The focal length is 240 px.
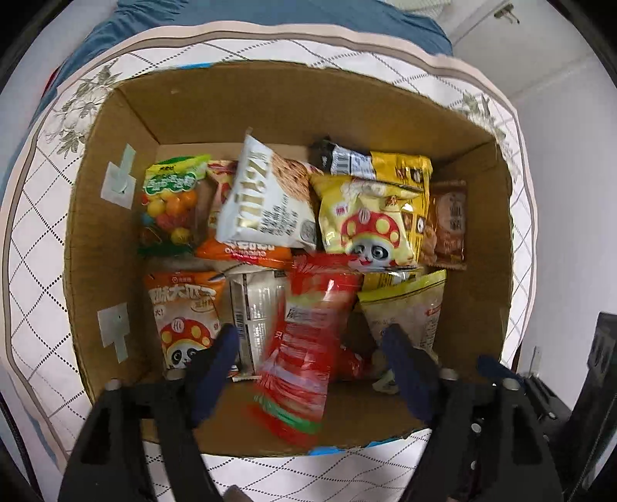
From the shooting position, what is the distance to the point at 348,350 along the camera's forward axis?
7.98 inches

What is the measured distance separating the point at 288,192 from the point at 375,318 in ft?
0.408

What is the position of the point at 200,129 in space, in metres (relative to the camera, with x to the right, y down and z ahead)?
(-0.102, -0.122, 0.179)

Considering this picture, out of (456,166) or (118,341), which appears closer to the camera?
(118,341)

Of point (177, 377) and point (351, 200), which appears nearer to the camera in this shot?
point (177, 377)

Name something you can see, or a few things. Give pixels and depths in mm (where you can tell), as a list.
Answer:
- panda-print packet (185, 321): 171 mm
- blurred red packet (305, 348)

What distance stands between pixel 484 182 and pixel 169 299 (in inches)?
12.02

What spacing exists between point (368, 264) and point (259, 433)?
0.144 metres

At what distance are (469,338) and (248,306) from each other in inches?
8.46

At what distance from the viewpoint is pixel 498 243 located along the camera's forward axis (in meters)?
0.166

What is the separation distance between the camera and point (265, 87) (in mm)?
134

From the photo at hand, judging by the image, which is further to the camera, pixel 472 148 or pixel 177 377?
pixel 472 148

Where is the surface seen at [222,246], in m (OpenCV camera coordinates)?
(-0.072, -0.012, 0.185)

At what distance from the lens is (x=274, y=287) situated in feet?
0.631

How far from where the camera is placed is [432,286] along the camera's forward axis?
0.640 feet

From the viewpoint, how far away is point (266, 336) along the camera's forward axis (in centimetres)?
18.8

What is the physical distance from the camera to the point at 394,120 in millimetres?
166

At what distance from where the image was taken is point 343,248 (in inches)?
6.65
